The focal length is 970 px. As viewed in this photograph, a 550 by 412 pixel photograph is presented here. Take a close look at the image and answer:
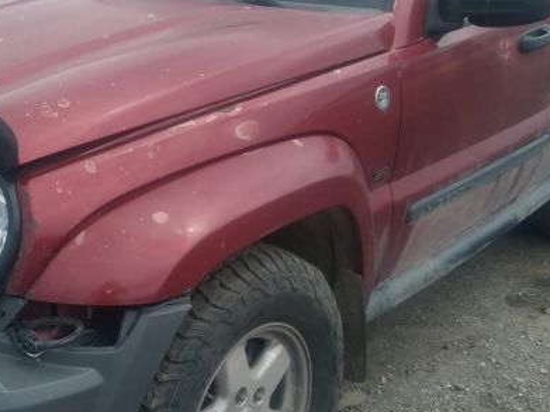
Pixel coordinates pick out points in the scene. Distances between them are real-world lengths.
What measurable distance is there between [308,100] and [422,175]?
0.72 meters

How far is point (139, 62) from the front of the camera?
7.91ft

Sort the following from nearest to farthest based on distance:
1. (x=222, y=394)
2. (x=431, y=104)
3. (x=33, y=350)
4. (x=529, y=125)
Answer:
1. (x=33, y=350)
2. (x=222, y=394)
3. (x=431, y=104)
4. (x=529, y=125)

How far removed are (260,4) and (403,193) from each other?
2.42 feet

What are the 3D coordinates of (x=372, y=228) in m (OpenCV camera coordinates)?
(0.28, 0.06, 2.91)

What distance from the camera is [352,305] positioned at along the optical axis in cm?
291

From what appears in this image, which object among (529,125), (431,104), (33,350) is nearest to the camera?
(33,350)

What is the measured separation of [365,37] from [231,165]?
74 centimetres

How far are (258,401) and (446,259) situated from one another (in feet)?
3.84

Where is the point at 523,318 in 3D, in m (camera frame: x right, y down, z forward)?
(1.04, 0.47, 4.29)

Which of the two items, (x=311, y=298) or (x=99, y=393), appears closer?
(x=99, y=393)

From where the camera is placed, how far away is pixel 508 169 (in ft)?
12.3

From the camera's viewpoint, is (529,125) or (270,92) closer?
(270,92)

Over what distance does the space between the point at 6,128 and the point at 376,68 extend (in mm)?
1220

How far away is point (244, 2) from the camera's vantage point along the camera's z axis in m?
3.08

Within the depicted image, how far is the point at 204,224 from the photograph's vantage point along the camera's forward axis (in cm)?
218

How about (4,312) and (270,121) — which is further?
(270,121)

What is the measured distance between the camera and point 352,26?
9.37 feet

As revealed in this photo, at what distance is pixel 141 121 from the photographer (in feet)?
7.21

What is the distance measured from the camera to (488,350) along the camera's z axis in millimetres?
3987

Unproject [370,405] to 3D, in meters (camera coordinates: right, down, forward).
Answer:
(0.33, 0.70, 3.52)

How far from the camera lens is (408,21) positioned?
119 inches

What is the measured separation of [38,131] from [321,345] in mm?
1048
